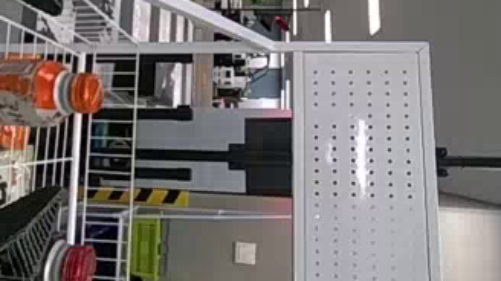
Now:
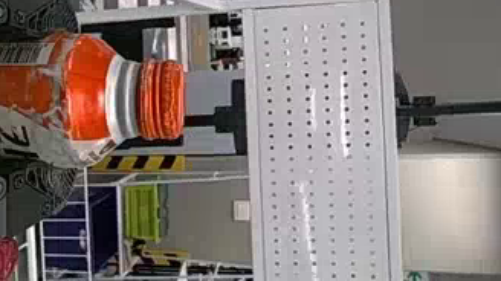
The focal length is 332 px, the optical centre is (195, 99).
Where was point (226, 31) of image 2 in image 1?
[230, 71]
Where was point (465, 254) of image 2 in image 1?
out of view
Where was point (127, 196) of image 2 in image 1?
[129, 228]
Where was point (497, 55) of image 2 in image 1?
[500, 112]
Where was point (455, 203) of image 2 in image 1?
[464, 260]
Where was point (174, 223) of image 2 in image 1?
[173, 262]
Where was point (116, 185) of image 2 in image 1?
[119, 217]
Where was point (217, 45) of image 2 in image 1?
[220, 83]
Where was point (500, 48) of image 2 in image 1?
out of view
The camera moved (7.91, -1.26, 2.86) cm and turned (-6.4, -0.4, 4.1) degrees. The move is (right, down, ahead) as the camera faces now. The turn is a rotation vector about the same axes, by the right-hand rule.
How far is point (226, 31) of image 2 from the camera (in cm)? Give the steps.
Same point in image 1: (230, 71)
Lens distortion: small
Corrected for the turn = (230, 71) rotated by (6.4, 0.4, -4.1) degrees = (229, 31)
Shift in x = 229 - 226 = 3 px, too small to triangulate
Estimated depth ≈ 864.6 cm
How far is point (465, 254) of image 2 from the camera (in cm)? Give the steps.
Same point in image 1: out of view, so can't triangulate
Estimated depth ≈ 186.0 cm
